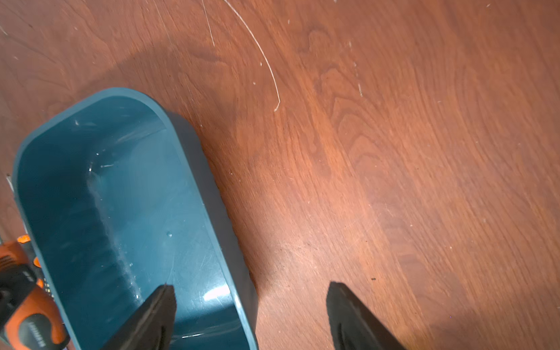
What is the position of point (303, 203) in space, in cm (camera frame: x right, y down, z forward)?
(2.0, 2.5, 21.1)

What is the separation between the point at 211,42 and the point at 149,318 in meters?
0.203

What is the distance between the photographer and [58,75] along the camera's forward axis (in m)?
0.217

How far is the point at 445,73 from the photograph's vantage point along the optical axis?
0.189m

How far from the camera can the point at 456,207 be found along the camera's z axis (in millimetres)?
202

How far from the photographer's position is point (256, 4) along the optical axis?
0.191m

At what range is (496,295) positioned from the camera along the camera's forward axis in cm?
20.9

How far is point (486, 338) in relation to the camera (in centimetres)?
22.8

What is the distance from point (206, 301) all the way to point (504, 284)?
0.263m

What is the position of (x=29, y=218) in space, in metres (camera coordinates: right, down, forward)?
(-0.212, 0.035, 0.169)

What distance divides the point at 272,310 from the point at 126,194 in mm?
187

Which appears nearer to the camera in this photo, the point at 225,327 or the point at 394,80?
the point at 394,80

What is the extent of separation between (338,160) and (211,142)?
4.62 inches

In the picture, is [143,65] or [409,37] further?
[143,65]

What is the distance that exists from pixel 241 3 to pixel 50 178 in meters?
0.229

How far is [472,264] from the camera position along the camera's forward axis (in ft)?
0.679

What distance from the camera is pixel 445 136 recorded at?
195 millimetres

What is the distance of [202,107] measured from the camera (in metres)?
0.206

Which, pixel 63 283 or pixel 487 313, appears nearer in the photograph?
pixel 63 283

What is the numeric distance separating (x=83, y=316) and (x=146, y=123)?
0.175 m

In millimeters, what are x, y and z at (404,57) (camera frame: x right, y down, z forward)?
(97, -87, 189)
